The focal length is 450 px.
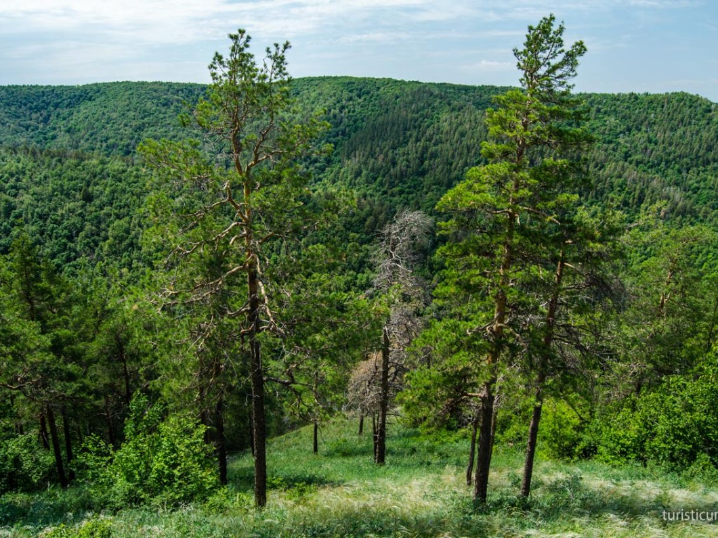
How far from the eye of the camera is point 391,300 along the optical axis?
1194 centimetres

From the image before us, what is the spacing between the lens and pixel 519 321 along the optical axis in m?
11.0

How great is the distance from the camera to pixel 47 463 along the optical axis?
1931cm

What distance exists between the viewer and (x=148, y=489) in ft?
37.9

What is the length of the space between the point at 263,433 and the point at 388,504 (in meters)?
3.58

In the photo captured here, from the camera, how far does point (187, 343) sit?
10.3 m

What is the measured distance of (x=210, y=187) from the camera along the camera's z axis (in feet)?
32.8

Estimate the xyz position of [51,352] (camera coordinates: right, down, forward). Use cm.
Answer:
(-1328, 360, 1915)

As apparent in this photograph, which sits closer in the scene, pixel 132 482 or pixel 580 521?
pixel 580 521

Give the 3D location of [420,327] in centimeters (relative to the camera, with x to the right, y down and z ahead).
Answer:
(283, 266, 2035)

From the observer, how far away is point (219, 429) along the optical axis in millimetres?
17607

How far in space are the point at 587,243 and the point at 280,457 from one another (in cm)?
2595

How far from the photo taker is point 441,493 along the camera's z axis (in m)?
14.1

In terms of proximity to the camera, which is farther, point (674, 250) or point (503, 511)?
point (674, 250)

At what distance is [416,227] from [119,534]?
14.3 meters

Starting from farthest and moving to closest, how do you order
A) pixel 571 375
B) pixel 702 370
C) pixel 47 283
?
pixel 702 370
pixel 47 283
pixel 571 375

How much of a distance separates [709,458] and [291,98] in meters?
17.2

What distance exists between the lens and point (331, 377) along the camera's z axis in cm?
1076

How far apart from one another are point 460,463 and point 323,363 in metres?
15.9

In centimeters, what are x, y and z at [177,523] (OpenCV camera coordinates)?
(-335, 471, 821)

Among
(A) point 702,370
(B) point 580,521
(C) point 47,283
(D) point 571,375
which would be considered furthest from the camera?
(A) point 702,370

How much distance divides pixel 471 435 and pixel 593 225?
11229mm

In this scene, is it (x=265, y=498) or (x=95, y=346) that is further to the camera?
(x=95, y=346)
